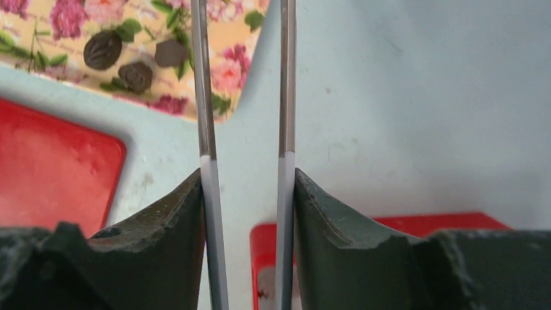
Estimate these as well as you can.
Query: Is the gripper going to be short of the flower-print tray seen at (25,9) even after moving 0.36 metres in the direction it points? True or false?
Result: false
Query: what sideways move puts the gripper in line with the flower-print tray seen at (25,9)? (in metres) Tell me briefly.
Result: Around 0.187 metres to the left.
